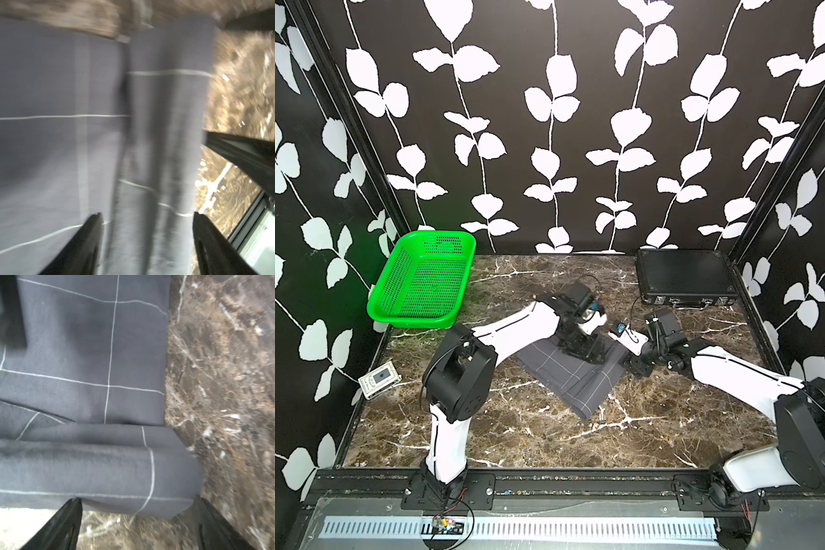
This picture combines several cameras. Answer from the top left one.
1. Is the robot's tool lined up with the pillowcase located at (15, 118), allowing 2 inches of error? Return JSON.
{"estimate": false}
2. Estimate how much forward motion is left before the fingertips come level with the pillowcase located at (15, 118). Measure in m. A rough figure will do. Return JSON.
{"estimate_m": 0.04}
